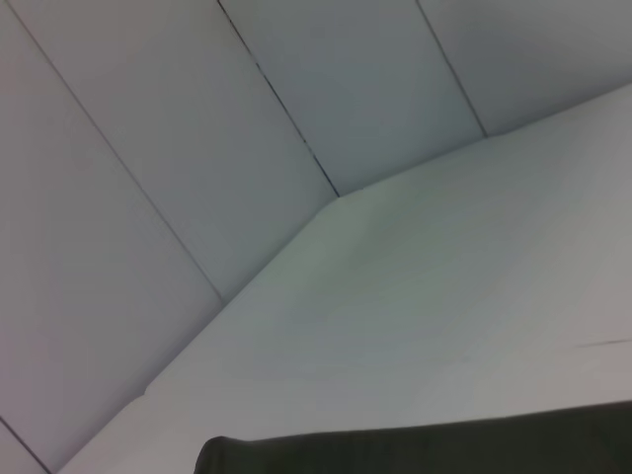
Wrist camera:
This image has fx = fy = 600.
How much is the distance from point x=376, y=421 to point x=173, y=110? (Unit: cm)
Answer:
79.4 cm
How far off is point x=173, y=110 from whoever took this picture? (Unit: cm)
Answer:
110.9 cm
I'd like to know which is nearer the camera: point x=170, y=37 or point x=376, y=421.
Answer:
Point x=376, y=421
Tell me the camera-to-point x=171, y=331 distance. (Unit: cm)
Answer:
102.8 cm
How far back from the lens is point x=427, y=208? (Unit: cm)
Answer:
90.5 cm
